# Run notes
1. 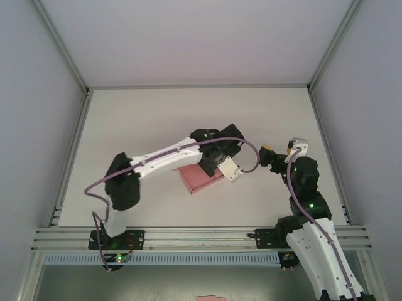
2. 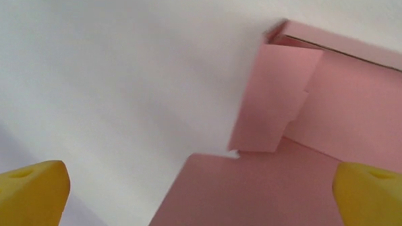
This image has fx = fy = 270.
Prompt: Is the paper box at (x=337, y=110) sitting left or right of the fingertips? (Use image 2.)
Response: right

